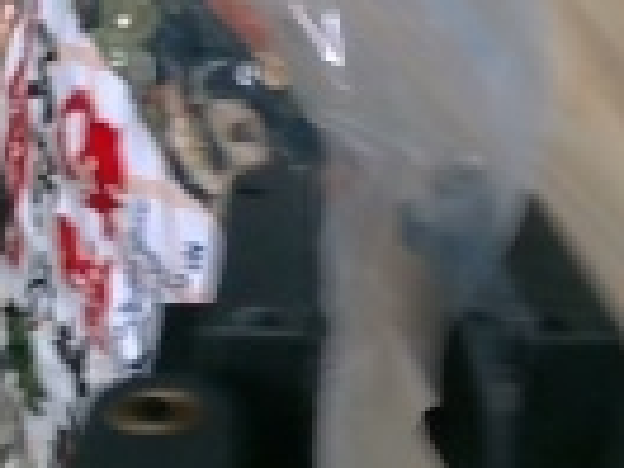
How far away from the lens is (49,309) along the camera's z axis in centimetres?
19.3

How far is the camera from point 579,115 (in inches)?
11.56

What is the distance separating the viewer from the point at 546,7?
0.321m

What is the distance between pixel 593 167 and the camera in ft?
0.928

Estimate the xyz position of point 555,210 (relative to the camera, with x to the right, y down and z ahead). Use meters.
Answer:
(0.066, -0.007, 0.282)

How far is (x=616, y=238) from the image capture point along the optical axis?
269 millimetres

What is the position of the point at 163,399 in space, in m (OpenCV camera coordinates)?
(-0.011, 0.012, 0.076)

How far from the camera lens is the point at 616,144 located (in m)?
0.284

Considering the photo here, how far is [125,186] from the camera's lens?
16.7 cm

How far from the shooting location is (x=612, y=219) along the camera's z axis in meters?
0.272

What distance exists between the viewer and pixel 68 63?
0.177 m
